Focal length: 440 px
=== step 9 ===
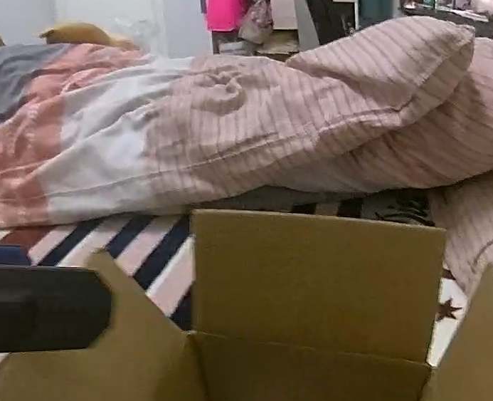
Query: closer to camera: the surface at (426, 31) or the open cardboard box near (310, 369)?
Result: open cardboard box near (310, 369)
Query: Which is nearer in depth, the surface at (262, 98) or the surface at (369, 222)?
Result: surface at (369, 222)
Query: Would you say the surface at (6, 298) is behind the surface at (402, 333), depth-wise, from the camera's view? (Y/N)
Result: N
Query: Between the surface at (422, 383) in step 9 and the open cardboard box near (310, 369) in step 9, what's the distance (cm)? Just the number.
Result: 6.2
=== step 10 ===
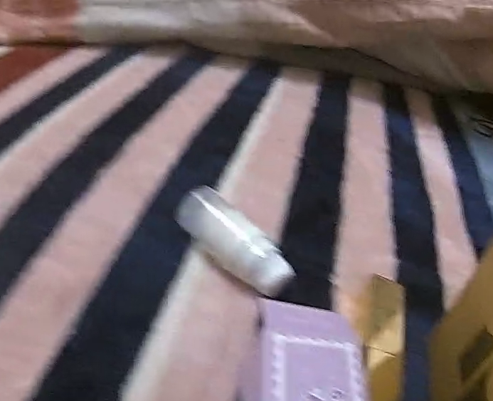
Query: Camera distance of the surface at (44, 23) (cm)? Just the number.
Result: 40.8
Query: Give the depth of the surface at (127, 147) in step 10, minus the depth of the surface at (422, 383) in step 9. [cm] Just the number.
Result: 7.0
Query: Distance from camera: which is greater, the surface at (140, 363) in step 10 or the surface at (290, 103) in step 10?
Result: surface at (290, 103) in step 10
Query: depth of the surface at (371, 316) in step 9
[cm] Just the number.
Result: 20.7
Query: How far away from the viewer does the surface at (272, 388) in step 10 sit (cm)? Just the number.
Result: 13.0
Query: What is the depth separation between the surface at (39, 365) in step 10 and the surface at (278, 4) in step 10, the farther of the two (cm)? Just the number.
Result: 25.9
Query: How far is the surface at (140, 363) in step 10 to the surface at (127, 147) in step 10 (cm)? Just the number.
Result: 15.6
